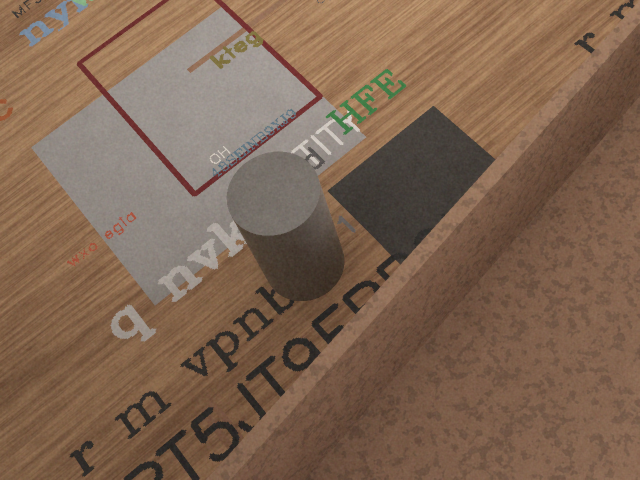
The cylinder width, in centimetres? 3.5 cm.
